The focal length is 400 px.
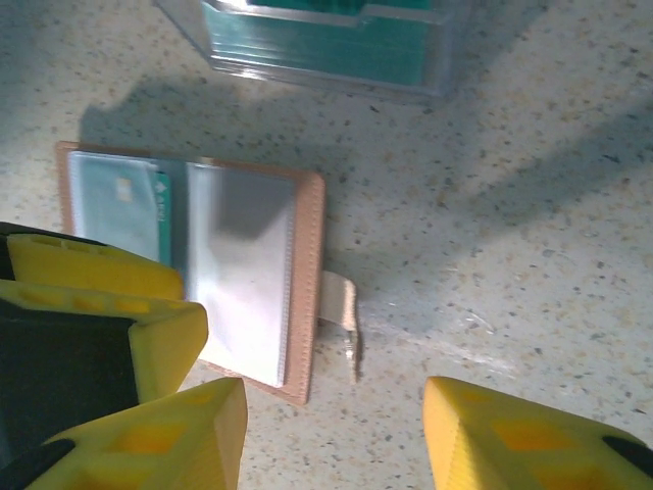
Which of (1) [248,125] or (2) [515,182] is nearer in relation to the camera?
(2) [515,182]

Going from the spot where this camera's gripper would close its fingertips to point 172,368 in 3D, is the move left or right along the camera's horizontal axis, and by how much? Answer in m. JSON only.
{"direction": "left", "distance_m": 0.049}

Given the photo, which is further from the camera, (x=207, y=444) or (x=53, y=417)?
(x=53, y=417)

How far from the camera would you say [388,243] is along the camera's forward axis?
0.17m

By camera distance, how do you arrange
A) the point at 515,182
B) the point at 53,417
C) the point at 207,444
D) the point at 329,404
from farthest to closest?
the point at 329,404
the point at 515,182
the point at 53,417
the point at 207,444

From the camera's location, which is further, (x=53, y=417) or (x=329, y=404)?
(x=329, y=404)

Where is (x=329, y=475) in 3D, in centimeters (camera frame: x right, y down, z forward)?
(0.1, 11.7, 20.5)

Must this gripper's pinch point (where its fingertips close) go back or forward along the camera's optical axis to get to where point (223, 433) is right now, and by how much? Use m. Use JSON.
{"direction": "back", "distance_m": 0.017}

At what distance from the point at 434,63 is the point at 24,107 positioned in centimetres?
22.0

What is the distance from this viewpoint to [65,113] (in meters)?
0.21

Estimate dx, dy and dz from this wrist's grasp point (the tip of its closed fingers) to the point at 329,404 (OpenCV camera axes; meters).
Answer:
(-0.001, 0.042, 0.103)

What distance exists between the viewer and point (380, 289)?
0.572 feet

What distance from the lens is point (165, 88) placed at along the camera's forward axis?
18.8 cm

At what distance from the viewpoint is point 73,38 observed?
199mm

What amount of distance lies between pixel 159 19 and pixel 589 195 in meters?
0.20

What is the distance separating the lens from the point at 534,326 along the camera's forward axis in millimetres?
156

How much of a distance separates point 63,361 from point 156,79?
0.468 feet

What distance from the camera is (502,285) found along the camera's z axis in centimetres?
15.7

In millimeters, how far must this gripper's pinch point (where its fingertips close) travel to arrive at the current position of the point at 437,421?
24

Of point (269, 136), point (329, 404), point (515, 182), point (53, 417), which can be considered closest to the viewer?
point (53, 417)

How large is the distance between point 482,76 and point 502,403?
0.384ft

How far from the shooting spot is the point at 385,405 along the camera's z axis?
0.19 meters

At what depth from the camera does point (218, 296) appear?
0.650 ft

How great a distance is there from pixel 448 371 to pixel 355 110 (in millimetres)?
117

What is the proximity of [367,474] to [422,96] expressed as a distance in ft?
0.58

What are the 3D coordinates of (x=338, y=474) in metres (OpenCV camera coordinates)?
(0.005, 0.115, 0.203)

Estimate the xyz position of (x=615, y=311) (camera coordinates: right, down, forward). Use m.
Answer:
(0.106, 0.023, 0.146)
